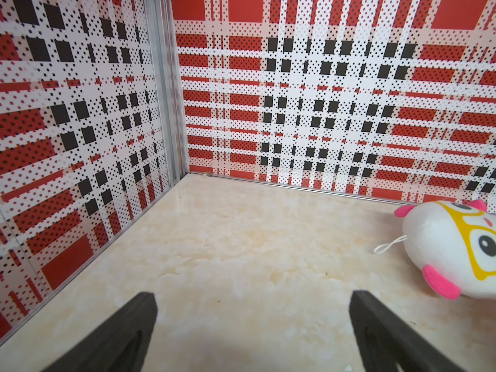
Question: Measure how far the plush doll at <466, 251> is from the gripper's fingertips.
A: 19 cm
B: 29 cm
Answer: B

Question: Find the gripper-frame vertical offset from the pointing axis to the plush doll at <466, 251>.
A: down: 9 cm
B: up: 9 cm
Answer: A

